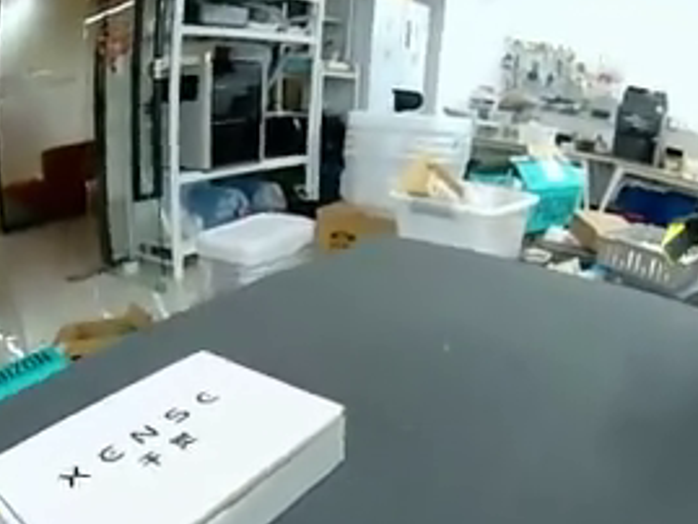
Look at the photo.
The box at (162, 476) lies at roughly 0.26 meters from the camera.
From the viewpoint of this photo, pixel (3, 32) is 4.15 meters away.
Measured from the camera, pixel (29, 483) is 0.25 meters away.
